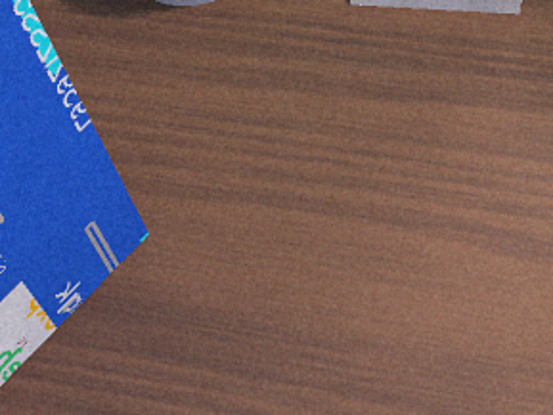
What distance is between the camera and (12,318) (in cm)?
40.2

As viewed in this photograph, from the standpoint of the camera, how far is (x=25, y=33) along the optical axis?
1.098 feet

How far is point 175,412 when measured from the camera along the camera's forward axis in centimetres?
40.4

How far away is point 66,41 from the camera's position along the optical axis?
0.489 m
